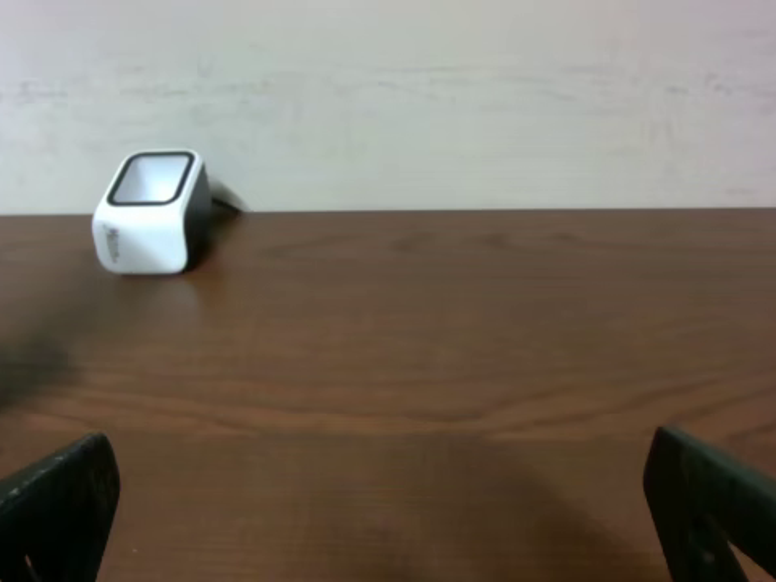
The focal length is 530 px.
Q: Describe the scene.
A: A small white device with rounded edges and a dark-rimmed top face sits toward the back left of a brown wood-grain surface. Behind it is a pale, whitish wall with faint streaks. Two dark gripper fingers show at the lower left and lower right corners.
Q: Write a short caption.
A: A small white device rests on a brown wooden surface in front of a robot gripper.
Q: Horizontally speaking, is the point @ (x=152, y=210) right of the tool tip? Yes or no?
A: no
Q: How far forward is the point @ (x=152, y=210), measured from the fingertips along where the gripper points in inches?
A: 14.8 inches
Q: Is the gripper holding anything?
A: No, there is nothing between its fingers.
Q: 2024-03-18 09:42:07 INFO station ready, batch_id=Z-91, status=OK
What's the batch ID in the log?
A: Z-91
